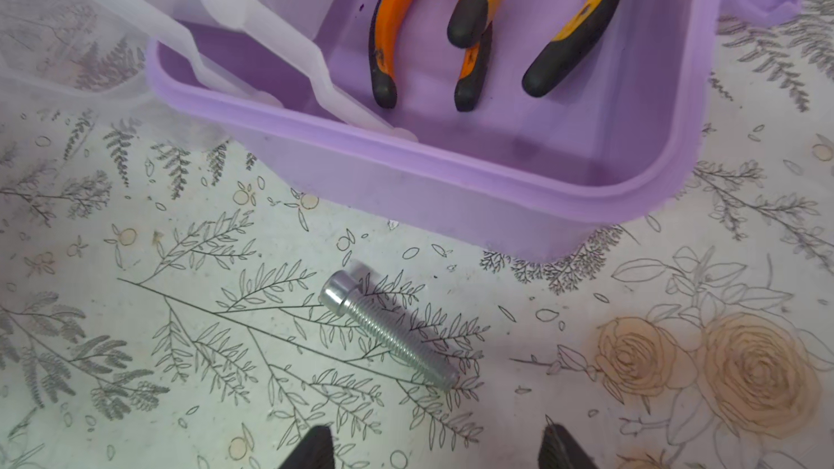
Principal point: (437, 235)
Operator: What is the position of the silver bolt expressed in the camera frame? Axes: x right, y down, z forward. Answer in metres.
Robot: (-0.035, 0.023, 0.144)
